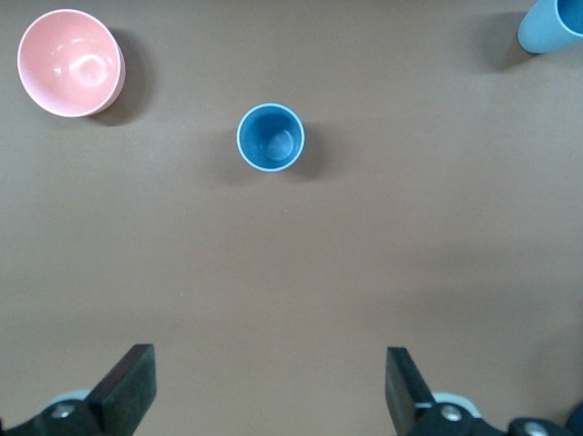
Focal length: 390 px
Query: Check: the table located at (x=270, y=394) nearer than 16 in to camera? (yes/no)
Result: No
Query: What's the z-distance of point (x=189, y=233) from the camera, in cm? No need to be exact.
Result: 58 cm
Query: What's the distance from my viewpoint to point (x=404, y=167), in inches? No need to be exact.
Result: 22 in
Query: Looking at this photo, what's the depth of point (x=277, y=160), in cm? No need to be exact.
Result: 56 cm
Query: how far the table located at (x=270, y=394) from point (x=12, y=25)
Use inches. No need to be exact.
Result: 26 in
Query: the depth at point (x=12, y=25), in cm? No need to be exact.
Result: 56 cm
